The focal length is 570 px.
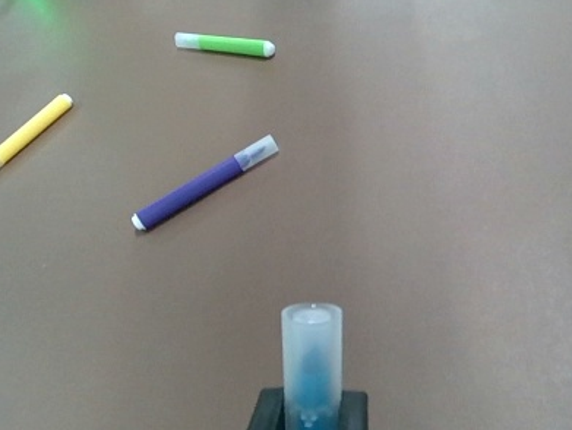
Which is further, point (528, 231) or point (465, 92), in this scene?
point (465, 92)

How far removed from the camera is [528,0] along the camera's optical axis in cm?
50.6

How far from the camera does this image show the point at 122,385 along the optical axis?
0.386 m

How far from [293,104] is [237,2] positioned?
22.9cm

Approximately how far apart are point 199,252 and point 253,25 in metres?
0.307

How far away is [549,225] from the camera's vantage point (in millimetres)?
350

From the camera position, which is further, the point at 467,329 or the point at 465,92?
the point at 465,92

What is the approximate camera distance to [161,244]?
0.459 meters

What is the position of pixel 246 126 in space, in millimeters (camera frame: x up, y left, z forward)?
(80, 35, 522)

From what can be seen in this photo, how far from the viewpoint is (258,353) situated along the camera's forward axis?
0.365 meters

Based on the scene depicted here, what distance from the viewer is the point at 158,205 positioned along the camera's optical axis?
0.472 metres

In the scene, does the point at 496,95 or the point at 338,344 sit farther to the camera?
the point at 496,95

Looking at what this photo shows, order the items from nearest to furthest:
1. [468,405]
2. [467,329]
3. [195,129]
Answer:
[468,405] < [467,329] < [195,129]

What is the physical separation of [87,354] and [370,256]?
0.690 ft

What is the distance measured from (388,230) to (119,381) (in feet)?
0.679

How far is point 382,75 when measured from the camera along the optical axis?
506 millimetres

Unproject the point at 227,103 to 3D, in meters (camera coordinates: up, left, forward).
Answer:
(0.107, 0.055, 0.554)

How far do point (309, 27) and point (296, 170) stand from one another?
0.686 ft

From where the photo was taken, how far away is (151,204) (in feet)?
1.560

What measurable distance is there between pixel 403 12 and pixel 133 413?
1.429ft

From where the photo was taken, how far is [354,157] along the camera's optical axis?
1.474 ft

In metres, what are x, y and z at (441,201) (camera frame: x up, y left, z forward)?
(0.010, -0.110, 0.393)

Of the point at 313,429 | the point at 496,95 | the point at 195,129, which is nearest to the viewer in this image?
the point at 313,429
